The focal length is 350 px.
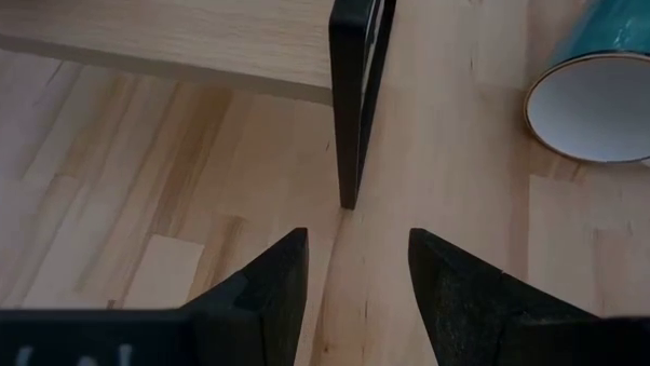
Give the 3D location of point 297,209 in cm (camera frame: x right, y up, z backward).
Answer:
(-2.1, -2.0, -26.6)

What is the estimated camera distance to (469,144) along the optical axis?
28.1 cm

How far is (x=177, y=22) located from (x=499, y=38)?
0.29 m

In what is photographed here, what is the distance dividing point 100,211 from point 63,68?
148 millimetres

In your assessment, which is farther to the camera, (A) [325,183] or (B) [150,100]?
(B) [150,100]

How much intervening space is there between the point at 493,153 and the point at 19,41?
295 millimetres

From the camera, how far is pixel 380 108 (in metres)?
0.29

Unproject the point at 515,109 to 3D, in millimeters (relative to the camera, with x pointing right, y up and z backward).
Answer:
(161, 62, -291)

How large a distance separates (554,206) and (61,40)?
0.32 m

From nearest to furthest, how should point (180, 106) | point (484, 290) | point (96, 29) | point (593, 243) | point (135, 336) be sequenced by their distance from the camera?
point (135, 336)
point (484, 290)
point (96, 29)
point (593, 243)
point (180, 106)

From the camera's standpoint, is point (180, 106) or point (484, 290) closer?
point (484, 290)

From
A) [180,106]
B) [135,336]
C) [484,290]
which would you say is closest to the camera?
[135,336]

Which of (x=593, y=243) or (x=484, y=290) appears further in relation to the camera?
(x=593, y=243)

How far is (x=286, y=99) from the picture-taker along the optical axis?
0.985ft

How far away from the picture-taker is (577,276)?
0.24m

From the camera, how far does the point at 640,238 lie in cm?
25.0

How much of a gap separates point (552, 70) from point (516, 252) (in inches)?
5.02

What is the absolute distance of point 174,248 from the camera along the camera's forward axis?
0.26 metres

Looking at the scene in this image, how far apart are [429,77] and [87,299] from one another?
31.7cm

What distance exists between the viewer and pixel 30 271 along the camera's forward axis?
25.5cm

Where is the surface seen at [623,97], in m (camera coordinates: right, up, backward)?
(0.191, 0.055, -0.218)

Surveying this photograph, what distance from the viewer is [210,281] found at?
0.817 ft

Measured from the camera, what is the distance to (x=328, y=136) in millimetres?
287
